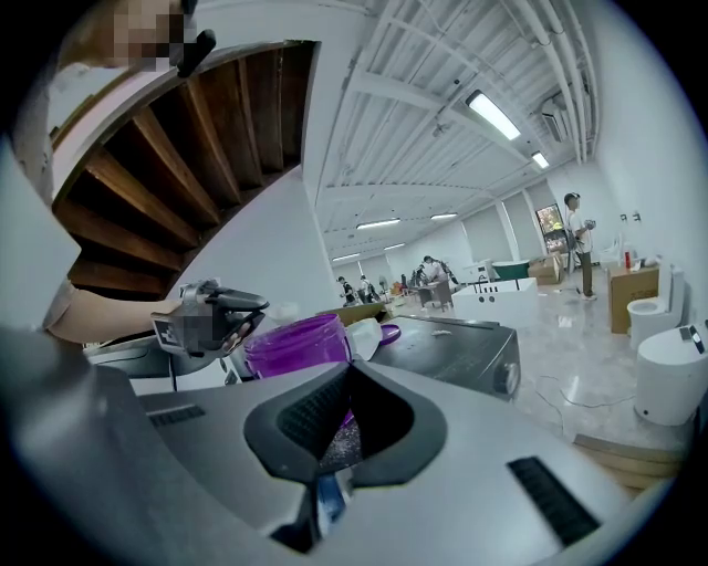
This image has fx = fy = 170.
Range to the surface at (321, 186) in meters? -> 1.96 meters
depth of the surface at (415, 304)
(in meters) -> 4.41 meters
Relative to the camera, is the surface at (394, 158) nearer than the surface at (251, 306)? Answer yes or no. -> No
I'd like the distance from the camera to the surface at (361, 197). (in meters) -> 2.67 meters
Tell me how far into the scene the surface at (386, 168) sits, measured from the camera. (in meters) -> 2.27 meters
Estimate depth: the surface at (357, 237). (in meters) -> 4.30 meters
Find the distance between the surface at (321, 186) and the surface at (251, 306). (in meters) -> 2.15 meters
